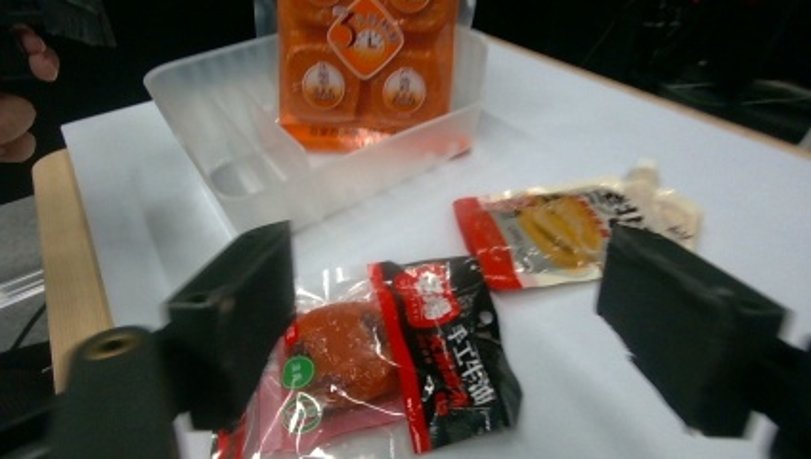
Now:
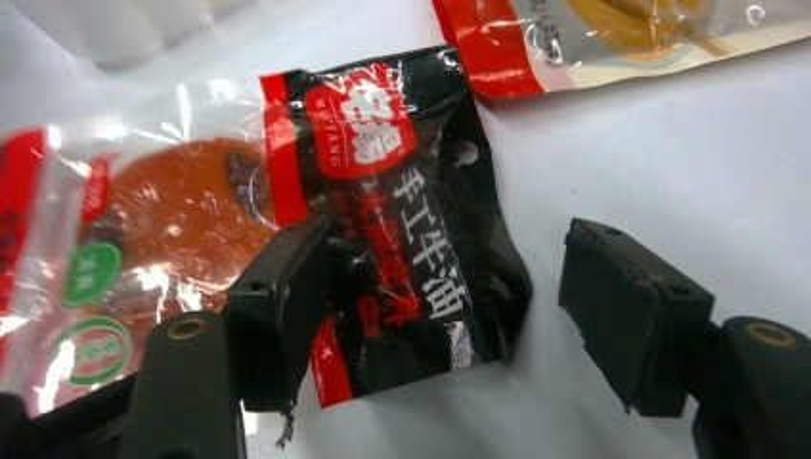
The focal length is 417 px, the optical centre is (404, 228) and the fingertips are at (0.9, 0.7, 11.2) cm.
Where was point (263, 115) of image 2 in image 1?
[372, 288]
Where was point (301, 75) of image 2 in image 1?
[390, 265]
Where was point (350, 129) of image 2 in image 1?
[422, 299]
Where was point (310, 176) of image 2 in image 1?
[404, 326]
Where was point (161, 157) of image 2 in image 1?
[324, 310]
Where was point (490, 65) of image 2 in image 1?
[495, 271]
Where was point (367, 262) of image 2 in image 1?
[437, 374]
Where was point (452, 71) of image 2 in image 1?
[475, 270]
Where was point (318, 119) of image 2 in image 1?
[405, 293]
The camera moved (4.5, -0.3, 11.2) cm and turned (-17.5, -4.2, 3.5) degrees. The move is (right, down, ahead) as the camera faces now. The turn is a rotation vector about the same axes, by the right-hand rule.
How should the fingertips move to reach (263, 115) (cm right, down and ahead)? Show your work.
Match in image 1: (372, 288)
Lens distortion: small
Corrected for the turn = (372, 288) rotated by (17.5, 4.2, -3.5) degrees = (403, 161)
Parallax in x = 403 − 263 = 140 px
Pixels from centre = 403 − 404 = -1 px
Depth = (focal length × move right − pixels from centre × move ahead) ÷ parallax = (417 × 4.5 − (-1) × 11.2) ÷ 140 = (1876.5 − (-11.2)) ÷ 140 = 1887.7 ÷ 140 = 13.5 cm
Right of the camera = (x − centre x) × depth ÷ focal length = (263 − 404) × 13.5 ÷ 417 = -4.6 cm
Down from the camera = (y − centre y) × depth ÷ focal length = (115 − 228) × 13.5 ÷ 417 = -3.7 cm
From the fingertips = (right, down, depth) − fingertips = (-4.6, -3.7, 13.5) − (0.9, 0.7, 11.2) = (-5.5, -4.4, 2.3) cm
Between the fingers? no
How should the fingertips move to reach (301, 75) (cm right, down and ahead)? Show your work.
Match in image 1: (390, 265)
Lens distortion: small
Corrected for the turn = (390, 265) rotated by (17.5, 4.2, -3.5) degrees = (419, 136)
Parallax in x = 419 − 301 = 118 px
Pixels from centre = 419 − 404 = 15 px
Depth = (focal length × move right − pixels from centre × move ahead) ÷ parallax = (417 × 4.5 − 15 × 11.2) ÷ 118 = (1876.5 − 168) ÷ 118 = 1708.5 ÷ 118 = 14.5 cm
Right of the camera = (x − centre x) × depth ÷ focal length = (301 − 404) × 14.5 ÷ 417 = -3.6 cm
Down from the camera = (y − centre y) × depth ÷ focal length = (75 − 228) × 14.5 ÷ 417 = -5.3 cm
From the fingertips = (right, down, depth) − fingertips = (-3.6, -5.3, 14.5) − (0.9, 0.7, 11.2) = (-4.5, -6.0, 3.3) cm
Between the fingers? no
